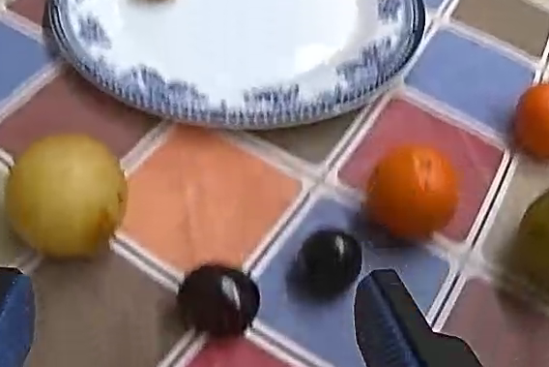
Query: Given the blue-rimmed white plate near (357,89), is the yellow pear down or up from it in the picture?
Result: Down.
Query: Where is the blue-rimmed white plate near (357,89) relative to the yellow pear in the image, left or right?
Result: Right.
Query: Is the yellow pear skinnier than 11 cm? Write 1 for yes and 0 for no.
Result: 1
